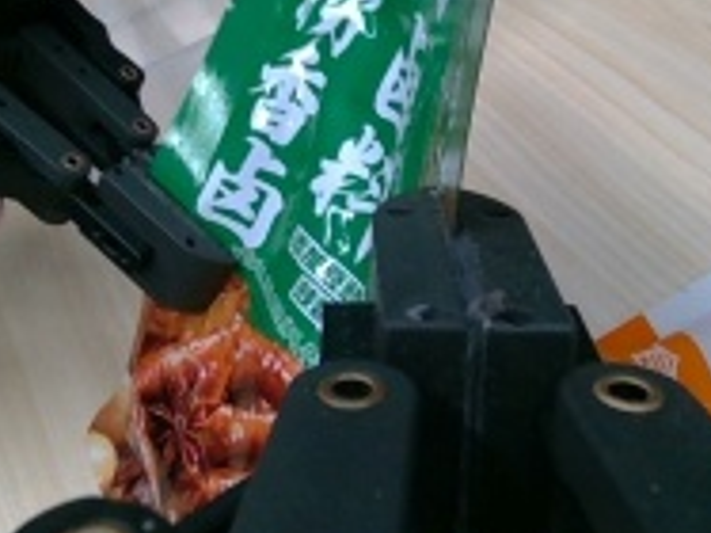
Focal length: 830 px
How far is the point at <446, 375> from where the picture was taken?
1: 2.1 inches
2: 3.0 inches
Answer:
2
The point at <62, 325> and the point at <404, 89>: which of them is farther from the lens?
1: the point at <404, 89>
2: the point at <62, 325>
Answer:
2
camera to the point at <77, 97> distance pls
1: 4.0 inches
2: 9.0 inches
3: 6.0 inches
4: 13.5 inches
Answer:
2
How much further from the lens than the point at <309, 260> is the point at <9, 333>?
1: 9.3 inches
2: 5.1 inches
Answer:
2
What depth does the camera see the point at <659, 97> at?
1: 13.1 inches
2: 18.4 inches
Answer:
1
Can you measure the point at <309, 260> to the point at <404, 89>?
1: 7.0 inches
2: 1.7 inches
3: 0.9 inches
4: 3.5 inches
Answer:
2
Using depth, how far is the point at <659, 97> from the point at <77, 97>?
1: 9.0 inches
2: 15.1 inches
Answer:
1
